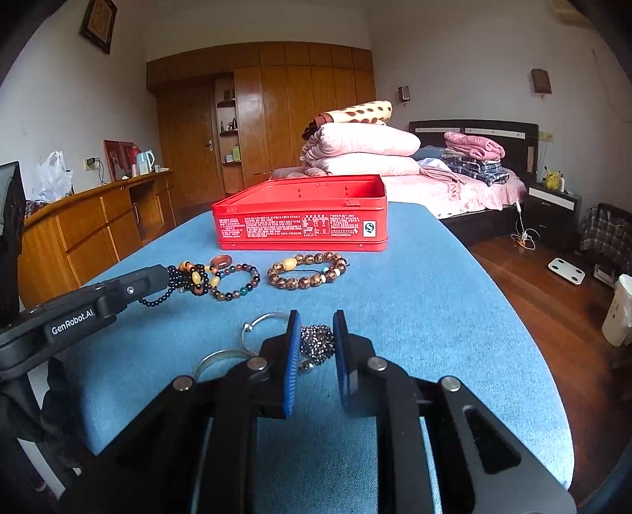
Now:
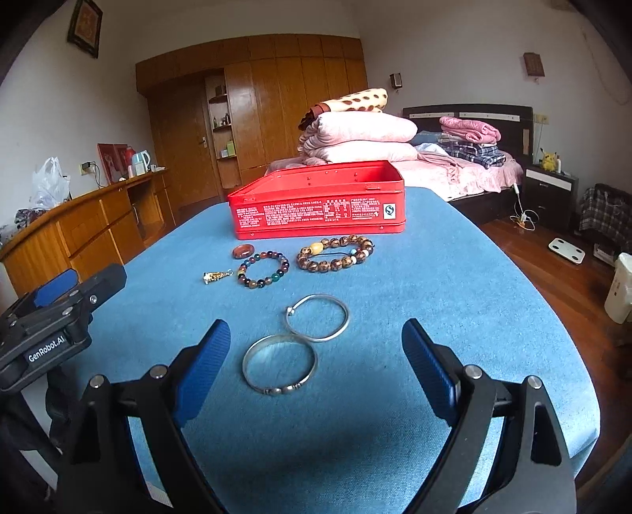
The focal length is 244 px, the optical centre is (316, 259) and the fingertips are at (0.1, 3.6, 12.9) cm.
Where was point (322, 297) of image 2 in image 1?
[281, 316]
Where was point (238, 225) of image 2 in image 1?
[220, 235]
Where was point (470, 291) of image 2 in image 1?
[441, 319]
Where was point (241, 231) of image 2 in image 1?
[223, 241]
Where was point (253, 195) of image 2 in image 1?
[235, 206]
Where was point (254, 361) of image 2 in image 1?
[206, 373]
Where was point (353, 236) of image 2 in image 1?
[329, 253]
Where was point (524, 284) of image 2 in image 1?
[506, 313]
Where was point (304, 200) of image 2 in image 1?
[283, 214]
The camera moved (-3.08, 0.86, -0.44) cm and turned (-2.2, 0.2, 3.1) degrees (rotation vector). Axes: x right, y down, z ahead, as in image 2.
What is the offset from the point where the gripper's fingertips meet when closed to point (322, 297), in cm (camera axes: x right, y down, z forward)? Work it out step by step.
Same point in image 1: (281, 316)
Lens distortion: small
Without the rotation = (281, 316) rotated by (2.2, -0.2, -3.1) degrees = (283, 308)
Shift in x = 283 - 322 = -39 px
Pixels from centre = 283 - 316 = -33 px
Depth = (focal length × move right - pixels from centre × move ahead) / shift = (244 × (-3.08) - (-33) × (-0.44)) / (-39) = (-751.52 - 14.52) / (-39) = -766.04 / (-39) = 19.6 cm
Right of the camera = (x - centre x) × depth / focal length = (322 - 316) × 19.6 / 244 = 0.5 cm
Down from the camera = (y - centre y) × depth / focal length = (297 - 259) × 19.6 / 244 = 3.1 cm
Offset = (right, down, depth) - fingertips = (0.5, 3.1, 19.6) - (0.1, 3.6, 12.9) = (0.4, -0.5, 6.7) cm
Between the fingers? no
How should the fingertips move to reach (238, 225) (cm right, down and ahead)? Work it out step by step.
Same point in image 1: (220, 235)
Lens distortion: too large to triangulate
Depth ≈ 34.0 cm
Right of the camera ≈ -11.4 cm
Down from the camera ≈ -4.9 cm
Offset = (right, down, depth) - fingertips = (-11.4, -4.9, 34.0) - (0.1, 3.6, 12.9) = (-11.5, -8.5, 21.1) cm
Between the fingers? no
